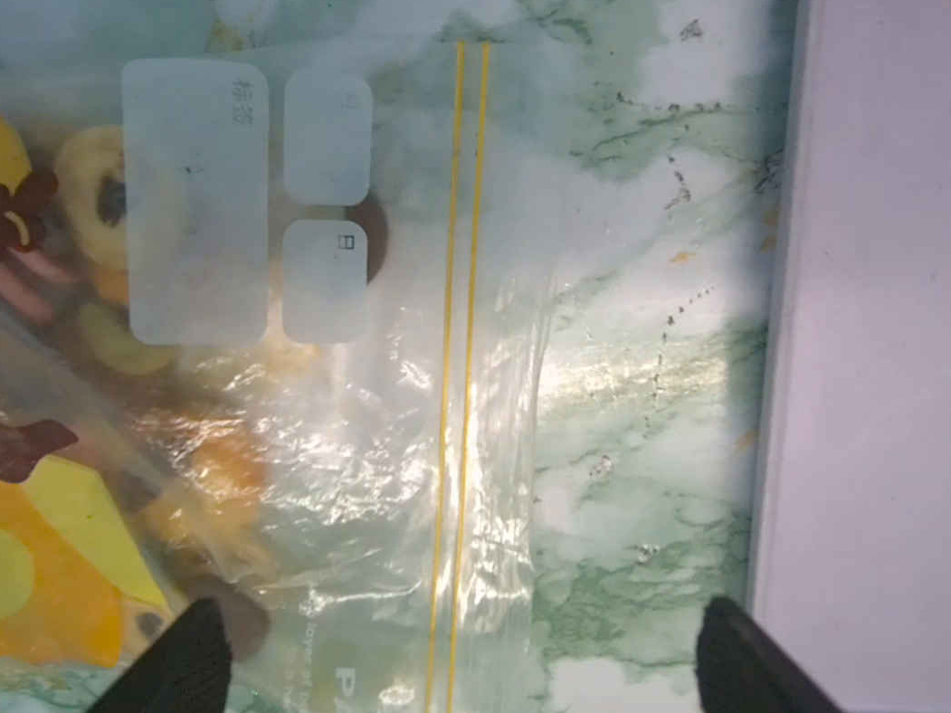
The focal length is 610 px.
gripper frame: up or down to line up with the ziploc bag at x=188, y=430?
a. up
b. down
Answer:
b.
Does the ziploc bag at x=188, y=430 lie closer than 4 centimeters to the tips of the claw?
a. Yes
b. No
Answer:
b.
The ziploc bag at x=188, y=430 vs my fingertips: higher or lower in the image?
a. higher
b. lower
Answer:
a.
